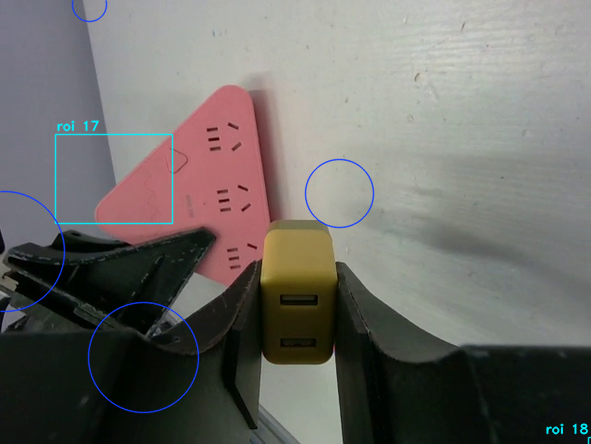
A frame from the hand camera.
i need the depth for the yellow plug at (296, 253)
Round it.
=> 0.13 metres.
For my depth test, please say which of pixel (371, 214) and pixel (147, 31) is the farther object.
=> Pixel (147, 31).
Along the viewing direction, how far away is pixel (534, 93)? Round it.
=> 0.14 metres.
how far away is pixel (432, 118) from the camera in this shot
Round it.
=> 0.17 metres.
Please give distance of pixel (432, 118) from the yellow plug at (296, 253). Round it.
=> 0.10 metres.
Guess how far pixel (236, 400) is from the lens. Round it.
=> 0.08 metres.
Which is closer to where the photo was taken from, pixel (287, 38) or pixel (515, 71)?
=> Pixel (515, 71).
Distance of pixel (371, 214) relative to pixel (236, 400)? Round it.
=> 0.15 metres.
